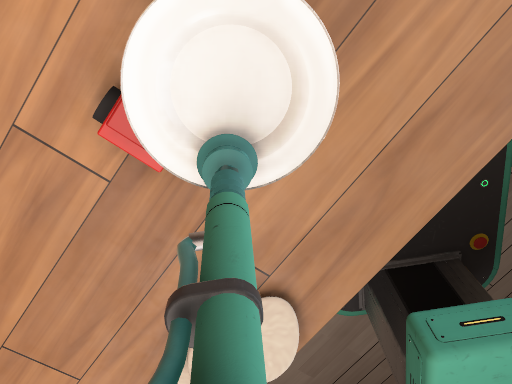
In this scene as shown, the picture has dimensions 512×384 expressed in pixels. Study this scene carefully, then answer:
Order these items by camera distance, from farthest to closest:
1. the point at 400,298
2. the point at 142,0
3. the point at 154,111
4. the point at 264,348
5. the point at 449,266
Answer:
1. the point at 449,266
2. the point at 400,298
3. the point at 264,348
4. the point at 142,0
5. the point at 154,111

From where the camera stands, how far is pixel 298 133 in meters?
0.228

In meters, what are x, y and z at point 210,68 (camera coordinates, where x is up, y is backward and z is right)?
(0.063, -0.218, -0.023)

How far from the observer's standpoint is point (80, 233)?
1.470 feet

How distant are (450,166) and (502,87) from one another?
3.42 inches

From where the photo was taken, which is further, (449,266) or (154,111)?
(449,266)

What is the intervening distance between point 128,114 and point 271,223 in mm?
261

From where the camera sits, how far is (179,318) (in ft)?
0.391

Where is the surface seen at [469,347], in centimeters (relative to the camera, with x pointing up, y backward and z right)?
(-17.3, -47.7, 23.7)

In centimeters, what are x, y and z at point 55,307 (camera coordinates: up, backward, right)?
(-13.1, -48.6, -22.7)

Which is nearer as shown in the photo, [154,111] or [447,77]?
[154,111]

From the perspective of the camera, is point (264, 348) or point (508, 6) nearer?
point (508, 6)

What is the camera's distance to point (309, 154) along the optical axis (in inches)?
9.19

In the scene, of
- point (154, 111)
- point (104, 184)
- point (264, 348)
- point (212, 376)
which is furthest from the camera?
point (264, 348)

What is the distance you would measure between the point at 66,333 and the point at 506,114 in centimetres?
53.1

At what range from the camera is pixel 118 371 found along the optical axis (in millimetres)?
532

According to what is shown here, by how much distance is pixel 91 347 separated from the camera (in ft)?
1.685

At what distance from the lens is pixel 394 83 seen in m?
0.399

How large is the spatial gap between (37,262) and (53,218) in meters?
0.059

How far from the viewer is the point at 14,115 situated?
1.289 ft

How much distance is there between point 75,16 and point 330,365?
1.542 meters

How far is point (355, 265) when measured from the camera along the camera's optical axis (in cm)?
48.4

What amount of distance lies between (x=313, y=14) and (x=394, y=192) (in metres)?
0.283
